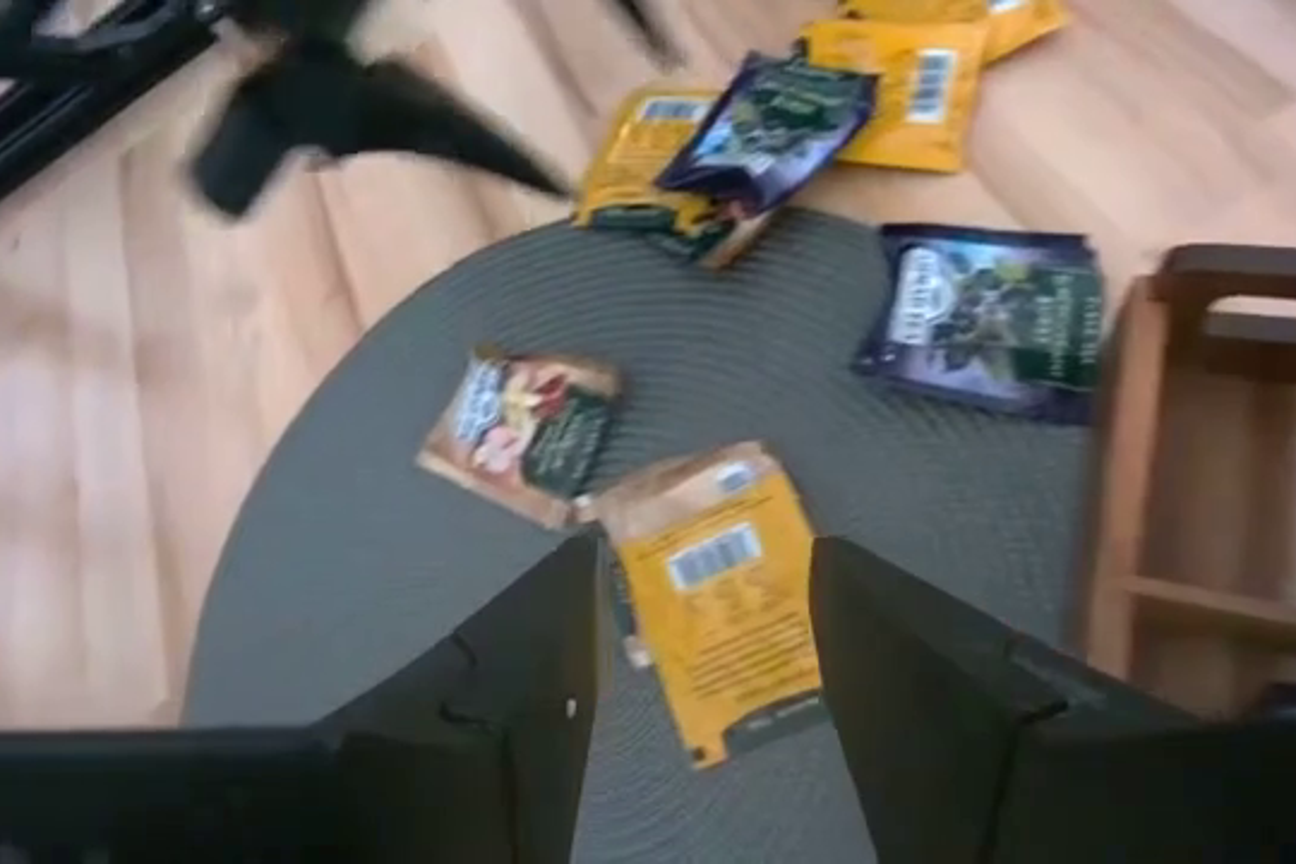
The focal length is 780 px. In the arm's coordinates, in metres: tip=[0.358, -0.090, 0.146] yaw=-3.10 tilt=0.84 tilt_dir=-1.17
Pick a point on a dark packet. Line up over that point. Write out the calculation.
Dark packet: at (990, 327)
Where the gripper would land: (854, 682)
Gap right in the image: about 0.055 m
Gap up in the image: about 0.105 m
Image right, in the arm's axes = (cos(yaw), sin(yaw)) = (cos(-3.10), sin(-3.10)) = (-0.999, -0.042)
Image up, in the arm's axes = (-sin(yaw), cos(yaw)) = (0.042, -0.999)
Move = gap right * image right + gap up * image up = 0.055 * (-0.999, -0.042) + 0.105 * (0.042, -0.999) = (-0.051, -0.107) m
Goal = tip + move = (0.358, -0.090) + (-0.051, -0.107) = (0.307, -0.197) m
Distance to move = sqrt((-0.051)^2 + (-0.107)^2) = 0.119 m
Lined up before the move (within 0.02 m)? 0.119 >= 0.02, so no
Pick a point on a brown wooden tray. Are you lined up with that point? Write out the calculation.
Brown wooden tray: at (1218, 613)
Where the gripper would land: (854, 682)
Gap right in the image: about 0.088 m
Gap up in the image: about 0.007 m
Image right, in the arm's axes = (cos(yaw), sin(yaw)) = (cos(-3.10), sin(-3.10)) = (-0.999, -0.042)
Image up, in the arm's axes = (-sin(yaw), cos(yaw)) = (0.042, -0.999)
Move = gap right * image right + gap up * image up = 0.088 * (-0.999, -0.042) + 0.007 * (0.042, -0.999) = (-0.088, -0.011) m
Goal = tip + move = (0.358, -0.090) + (-0.088, -0.011) = (0.270, -0.101) m
Distance to move = sqrt((-0.088)^2 + (-0.011)^2) = 0.089 m
Lined up (within 0.02 m)? 0.089 >= 0.02, so no
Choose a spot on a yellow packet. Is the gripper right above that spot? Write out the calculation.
Yellow packet: at (702, 517)
Where the gripper would land: (854, 682)
Gap right in the image: about -0.042 m
Gap up in the image: about 0.053 m
Image right, in the arm's axes = (cos(yaw), sin(yaw)) = (cos(-3.10), sin(-3.10)) = (-0.999, -0.042)
Image up, in the arm's axes = (-sin(yaw), cos(yaw)) = (0.042, -0.999)
Move = gap right * image right + gap up * image up = -0.042 * (-0.999, -0.042) + 0.053 * (0.042, -0.999) = (0.044, -0.051) m
Goal = tip + move = (0.358, -0.090) + (0.044, -0.051) = (0.402, -0.141) m
Distance to move = sqrt(0.044^2 + (-0.051)^2) = 0.067 m
Lined up (within 0.02 m)? 0.067 >= 0.02, so no
